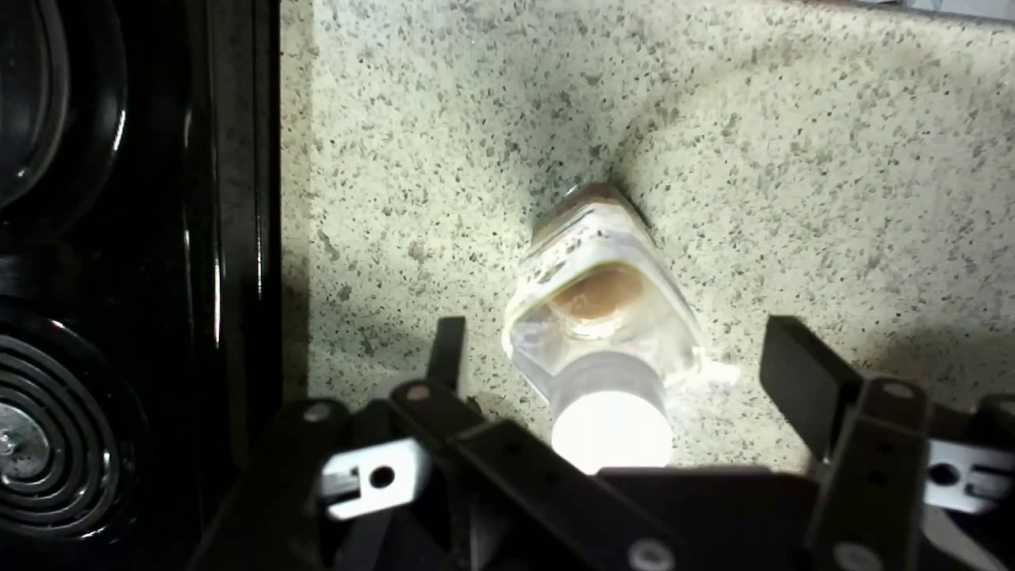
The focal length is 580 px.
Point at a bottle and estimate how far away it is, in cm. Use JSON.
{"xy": [600, 342], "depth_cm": 17.6}
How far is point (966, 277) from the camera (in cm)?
33.3
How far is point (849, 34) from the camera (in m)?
0.300
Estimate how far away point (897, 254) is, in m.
0.333
